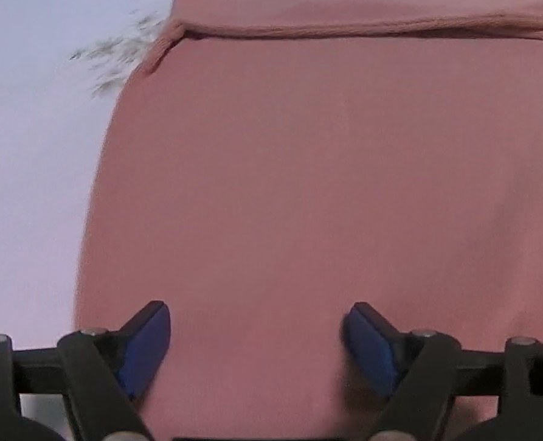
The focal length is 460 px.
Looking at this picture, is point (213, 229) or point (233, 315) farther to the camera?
point (213, 229)

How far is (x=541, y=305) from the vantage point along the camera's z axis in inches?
6.04

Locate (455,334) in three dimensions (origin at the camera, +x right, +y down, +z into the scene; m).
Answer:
(0.066, 0.041, 0.149)

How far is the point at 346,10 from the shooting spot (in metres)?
0.32

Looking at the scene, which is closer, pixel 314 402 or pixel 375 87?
pixel 314 402

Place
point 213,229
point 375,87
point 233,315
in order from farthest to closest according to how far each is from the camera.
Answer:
point 375,87, point 213,229, point 233,315

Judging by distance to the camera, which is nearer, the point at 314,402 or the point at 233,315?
the point at 314,402

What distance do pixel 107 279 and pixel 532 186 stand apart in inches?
7.71

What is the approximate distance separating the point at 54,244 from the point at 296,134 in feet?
0.41

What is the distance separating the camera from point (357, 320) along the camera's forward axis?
13.8 centimetres

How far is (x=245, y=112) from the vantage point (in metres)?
0.23

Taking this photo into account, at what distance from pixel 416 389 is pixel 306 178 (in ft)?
0.43

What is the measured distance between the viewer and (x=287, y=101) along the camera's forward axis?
24.0 centimetres

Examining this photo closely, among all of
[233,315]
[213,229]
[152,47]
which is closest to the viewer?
[233,315]

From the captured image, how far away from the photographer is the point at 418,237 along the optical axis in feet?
0.58

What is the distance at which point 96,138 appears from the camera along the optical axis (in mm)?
228

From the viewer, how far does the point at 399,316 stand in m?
0.15

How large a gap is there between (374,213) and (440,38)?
0.18 meters

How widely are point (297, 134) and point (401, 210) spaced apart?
0.07 m

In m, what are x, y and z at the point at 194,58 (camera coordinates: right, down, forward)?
(-0.049, -0.104, 0.276)

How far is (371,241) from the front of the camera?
177 mm

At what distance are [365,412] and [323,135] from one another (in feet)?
0.44

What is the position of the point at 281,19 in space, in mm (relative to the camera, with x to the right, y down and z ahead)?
(8, -145, 305)
